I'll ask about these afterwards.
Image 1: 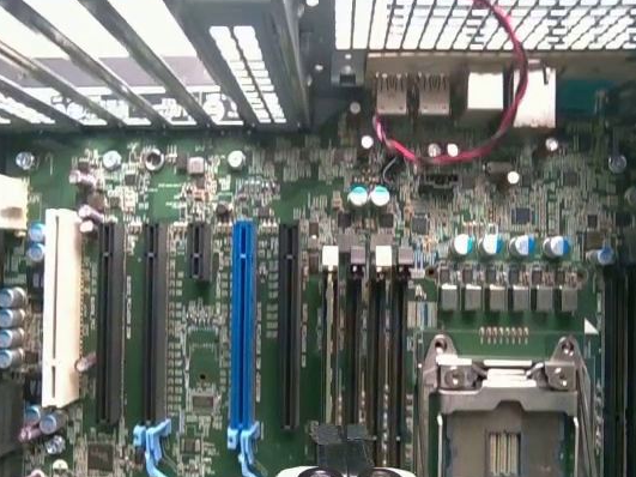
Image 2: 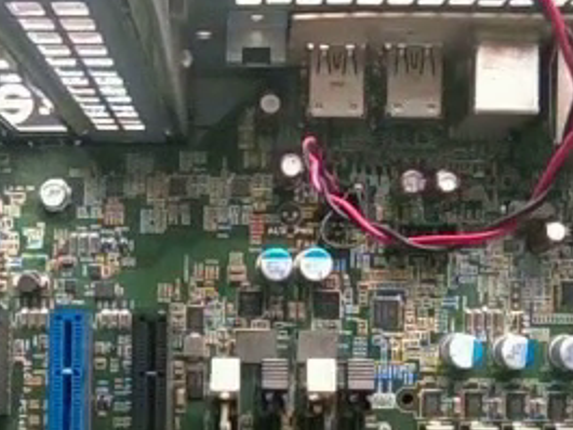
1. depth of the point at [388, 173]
21.9 centimeters
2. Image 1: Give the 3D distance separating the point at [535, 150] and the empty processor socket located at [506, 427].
12.3 centimeters
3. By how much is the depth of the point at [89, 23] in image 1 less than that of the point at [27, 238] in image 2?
8.5 centimeters
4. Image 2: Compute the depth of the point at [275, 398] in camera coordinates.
19.4 centimeters
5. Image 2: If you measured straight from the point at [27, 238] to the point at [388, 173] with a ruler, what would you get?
9.2 centimeters
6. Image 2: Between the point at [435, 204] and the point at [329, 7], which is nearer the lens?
the point at [329, 7]
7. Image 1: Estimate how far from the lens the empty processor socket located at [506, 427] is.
20.3 centimeters
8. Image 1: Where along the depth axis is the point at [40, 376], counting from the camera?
21.1 centimeters
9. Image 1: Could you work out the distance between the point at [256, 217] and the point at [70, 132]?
9.8 centimeters
